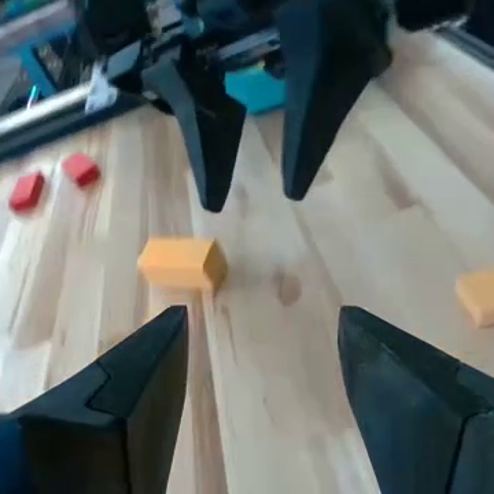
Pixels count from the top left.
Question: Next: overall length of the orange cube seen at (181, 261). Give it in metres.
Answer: 0.066

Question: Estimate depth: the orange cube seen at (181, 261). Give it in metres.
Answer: 0.331

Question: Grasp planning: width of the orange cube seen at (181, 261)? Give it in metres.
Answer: 0.036

